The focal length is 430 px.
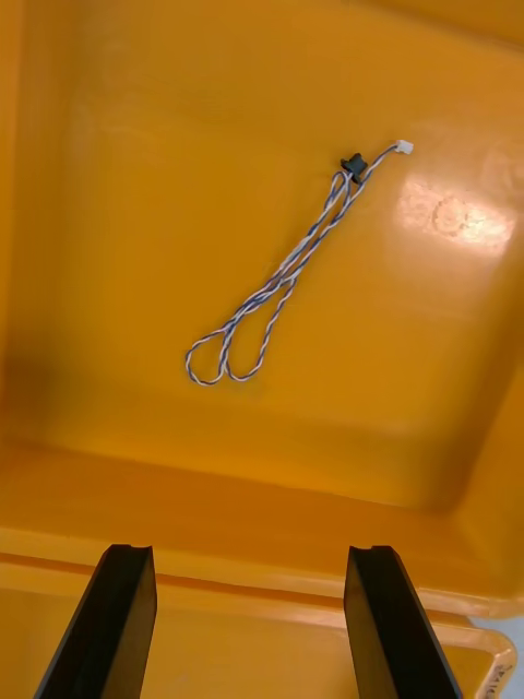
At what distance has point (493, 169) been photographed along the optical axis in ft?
0.751

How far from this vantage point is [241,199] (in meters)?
0.226

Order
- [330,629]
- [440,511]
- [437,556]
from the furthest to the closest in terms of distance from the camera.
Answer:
[330,629] → [440,511] → [437,556]

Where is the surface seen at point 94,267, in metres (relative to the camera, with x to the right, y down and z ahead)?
(-0.086, -0.044, 0.233)

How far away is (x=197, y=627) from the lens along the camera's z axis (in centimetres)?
31.5

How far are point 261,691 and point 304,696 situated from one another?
0.036m

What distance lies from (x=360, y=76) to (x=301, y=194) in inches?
2.45

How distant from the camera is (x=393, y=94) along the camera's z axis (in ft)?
0.704

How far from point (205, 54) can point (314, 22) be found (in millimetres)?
54

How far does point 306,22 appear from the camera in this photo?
0.203 metres

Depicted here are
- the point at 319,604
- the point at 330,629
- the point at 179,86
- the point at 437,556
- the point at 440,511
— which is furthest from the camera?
the point at 330,629

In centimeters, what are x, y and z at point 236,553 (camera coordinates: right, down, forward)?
(-0.9, 10.7, 22.5)

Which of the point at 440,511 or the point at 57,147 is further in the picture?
the point at 440,511

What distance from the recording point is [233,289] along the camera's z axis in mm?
240

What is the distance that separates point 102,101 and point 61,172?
40 mm

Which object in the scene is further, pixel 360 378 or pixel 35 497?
pixel 360 378

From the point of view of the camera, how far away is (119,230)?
228mm

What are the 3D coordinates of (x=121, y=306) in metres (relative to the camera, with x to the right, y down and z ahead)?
(-0.073, -0.024, 0.240)

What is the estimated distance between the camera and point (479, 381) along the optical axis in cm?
26.7

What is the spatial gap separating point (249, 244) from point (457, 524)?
0.755 ft

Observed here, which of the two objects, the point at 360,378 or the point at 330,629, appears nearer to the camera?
the point at 360,378

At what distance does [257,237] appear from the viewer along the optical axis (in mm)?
232

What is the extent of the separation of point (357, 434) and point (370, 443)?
1.2 centimetres
